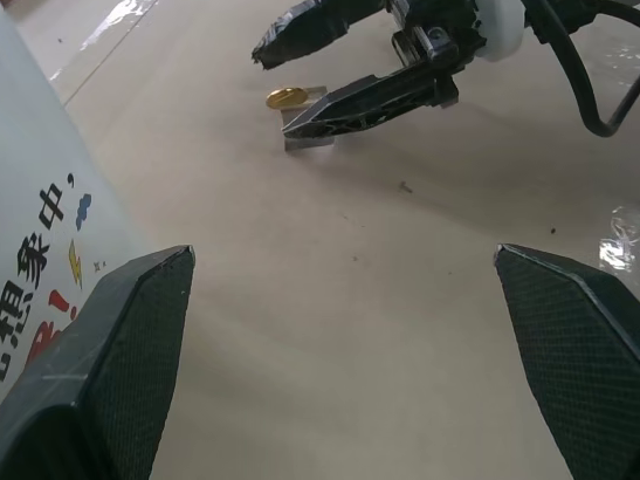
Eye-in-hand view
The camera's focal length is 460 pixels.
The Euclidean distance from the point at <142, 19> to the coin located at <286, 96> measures 131mm.
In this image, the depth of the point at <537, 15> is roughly 192mm.
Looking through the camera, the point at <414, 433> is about 183mm away.
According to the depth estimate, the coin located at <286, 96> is 256mm from the camera.
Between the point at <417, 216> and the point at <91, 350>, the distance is 197mm.
